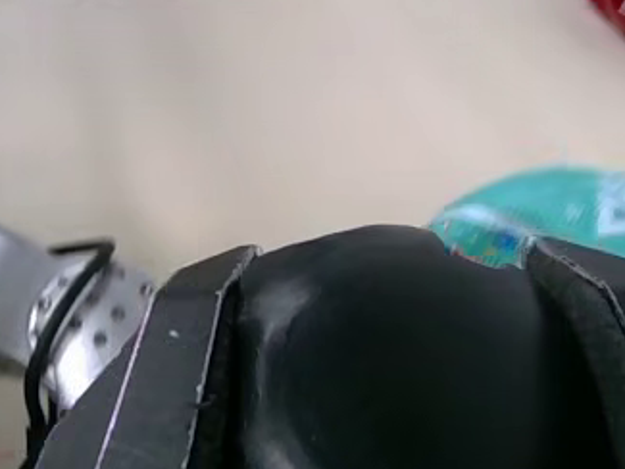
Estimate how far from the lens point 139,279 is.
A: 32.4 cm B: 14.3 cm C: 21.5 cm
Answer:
A
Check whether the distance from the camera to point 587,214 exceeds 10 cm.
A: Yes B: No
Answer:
A
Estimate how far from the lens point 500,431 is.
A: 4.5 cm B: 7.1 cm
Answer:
B
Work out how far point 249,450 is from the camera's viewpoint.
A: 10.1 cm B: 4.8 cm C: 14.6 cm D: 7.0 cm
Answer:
D
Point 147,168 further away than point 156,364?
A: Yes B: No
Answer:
A
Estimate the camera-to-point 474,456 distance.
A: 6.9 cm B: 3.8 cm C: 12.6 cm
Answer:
A
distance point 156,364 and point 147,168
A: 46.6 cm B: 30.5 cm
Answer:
A
